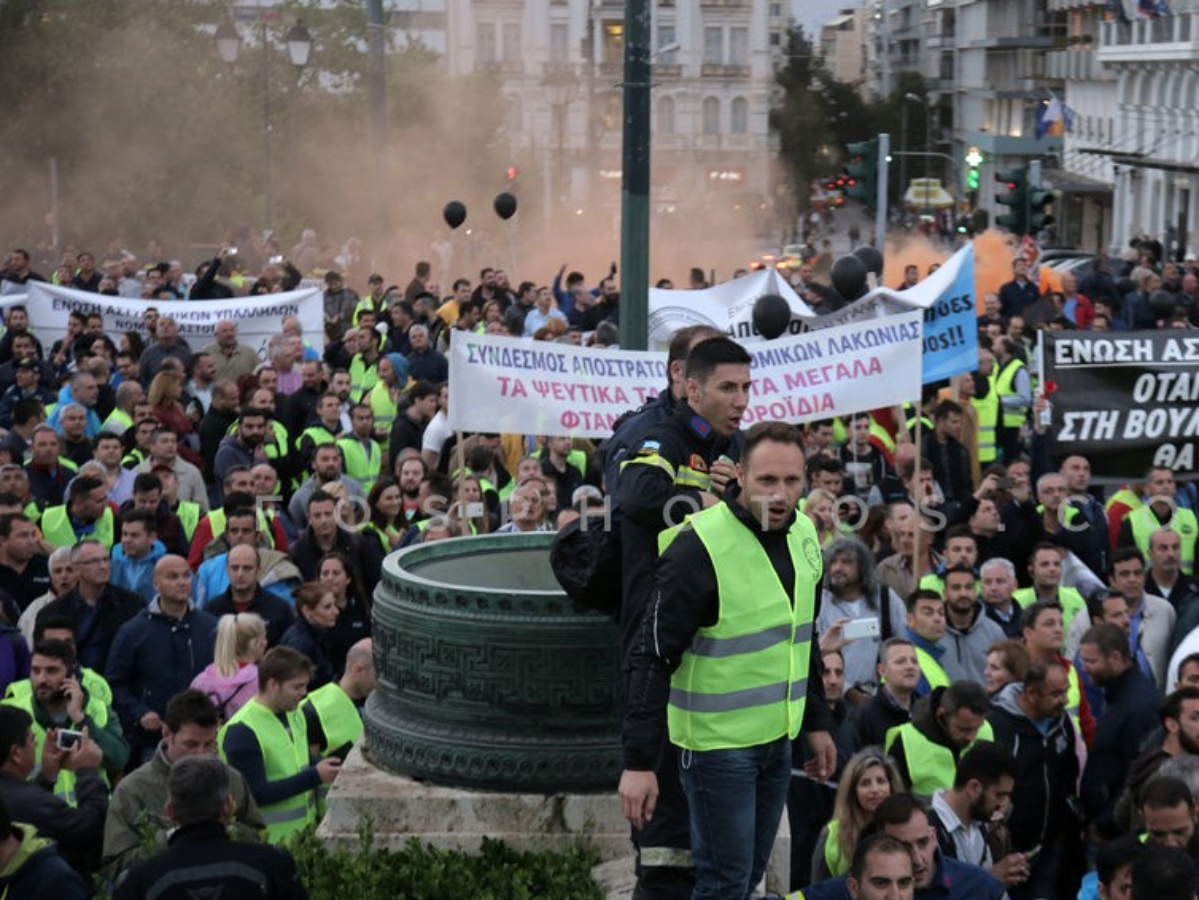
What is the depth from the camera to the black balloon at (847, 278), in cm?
1871.9
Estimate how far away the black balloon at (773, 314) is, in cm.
1539.1
